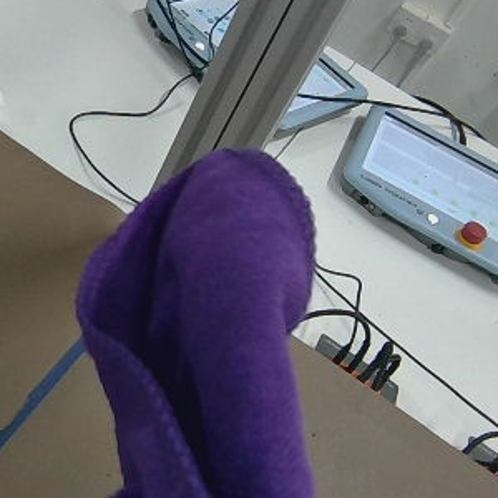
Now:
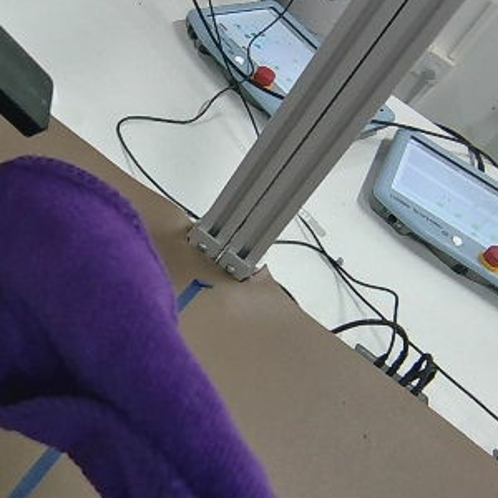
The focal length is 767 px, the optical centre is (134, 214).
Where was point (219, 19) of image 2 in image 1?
[180, 4]
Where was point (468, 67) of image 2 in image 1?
[466, 33]
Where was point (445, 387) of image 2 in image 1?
[416, 374]
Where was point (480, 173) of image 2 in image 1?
[461, 146]
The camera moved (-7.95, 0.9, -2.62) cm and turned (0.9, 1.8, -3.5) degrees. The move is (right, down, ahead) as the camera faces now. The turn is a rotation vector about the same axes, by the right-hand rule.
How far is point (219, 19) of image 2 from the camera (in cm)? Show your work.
Same point in image 1: (180, 4)
Lens distortion: small
With the camera's turn undone = (180, 4) rotated by (-0.9, -1.8, 3.5) degrees = (168, 20)
Shift in x = 168 - 219 = -51 px
Pixels from centre = 168 - 134 = 34 px
Depth = (focal length * move right - pixels from centre * move ahead) / shift = (767 * (-7.95) - 34 * (-2.62)) / (-51) = (-6097.65 - (-89.08)) / (-51) = -6008.57 / (-51) = 117.8 cm
